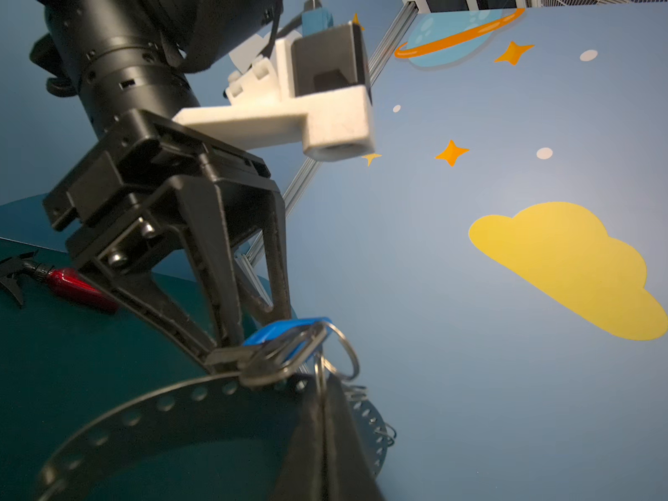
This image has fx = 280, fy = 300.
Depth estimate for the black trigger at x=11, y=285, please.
About 0.419m
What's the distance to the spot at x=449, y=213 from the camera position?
About 0.568m
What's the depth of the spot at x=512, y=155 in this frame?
About 0.523m
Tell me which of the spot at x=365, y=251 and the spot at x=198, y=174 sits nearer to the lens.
The spot at x=198, y=174
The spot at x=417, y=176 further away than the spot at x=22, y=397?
Yes
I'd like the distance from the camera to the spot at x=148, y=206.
About 0.105m
